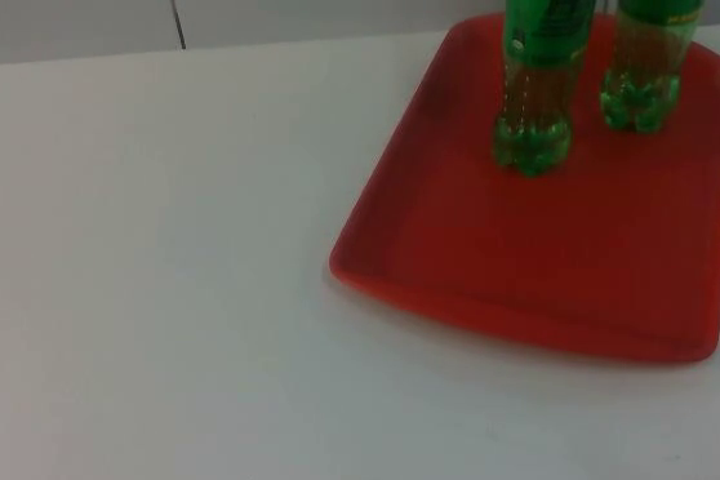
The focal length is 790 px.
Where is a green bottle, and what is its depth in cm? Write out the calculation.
Position in the image: (656, 29)
Opposite edges: (614, 55), (679, 68)
Span in the image = sqrt((679 - 614)^2 + (68 - 55)^2) = 66 px
True span ≈ 5.1 cm
Depth = focal length * true span / span in the image = 790 * 5.1 / 66 = 61.0 cm
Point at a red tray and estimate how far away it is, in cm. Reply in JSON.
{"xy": [596, 257], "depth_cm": 55.2}
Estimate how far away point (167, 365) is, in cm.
49.4
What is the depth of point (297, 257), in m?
0.556
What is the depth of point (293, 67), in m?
0.707
